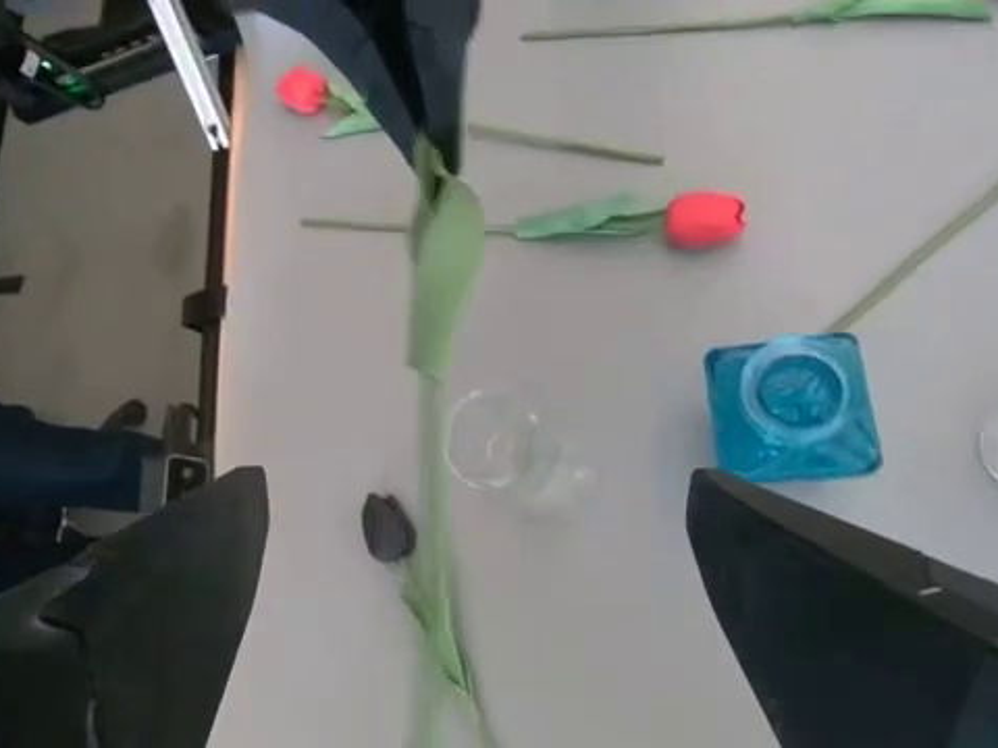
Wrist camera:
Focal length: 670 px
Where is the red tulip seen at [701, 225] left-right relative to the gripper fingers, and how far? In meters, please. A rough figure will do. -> For the red tulip seen at [701, 225]: 0.16 meters to the right.
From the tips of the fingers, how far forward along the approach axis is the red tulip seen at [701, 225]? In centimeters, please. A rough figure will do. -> Looks like 32 centimeters.
